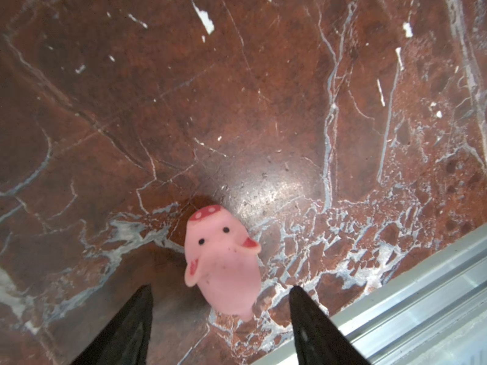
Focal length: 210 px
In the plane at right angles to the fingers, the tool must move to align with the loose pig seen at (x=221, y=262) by 0.0 centimeters right and 2.2 centimeters up.
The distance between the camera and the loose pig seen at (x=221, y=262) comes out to 8.5 centimeters.
